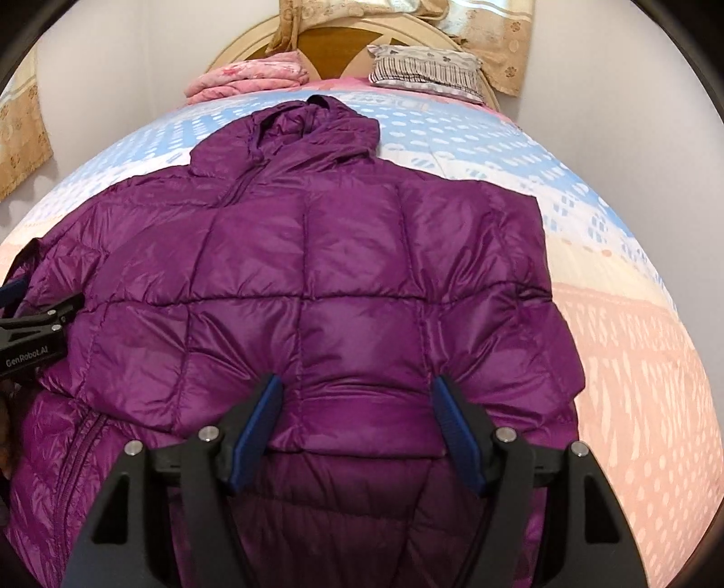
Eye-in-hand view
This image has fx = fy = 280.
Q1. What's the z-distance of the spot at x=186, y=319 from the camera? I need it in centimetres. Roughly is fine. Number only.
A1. 12

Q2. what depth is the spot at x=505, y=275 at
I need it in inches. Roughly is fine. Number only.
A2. 5

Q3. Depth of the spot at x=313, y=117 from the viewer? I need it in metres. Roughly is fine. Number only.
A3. 0.30

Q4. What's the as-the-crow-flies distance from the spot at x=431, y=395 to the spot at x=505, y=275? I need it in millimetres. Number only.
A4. 75

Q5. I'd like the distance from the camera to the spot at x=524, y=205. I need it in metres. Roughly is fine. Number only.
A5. 0.17

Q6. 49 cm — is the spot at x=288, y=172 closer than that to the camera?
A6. yes

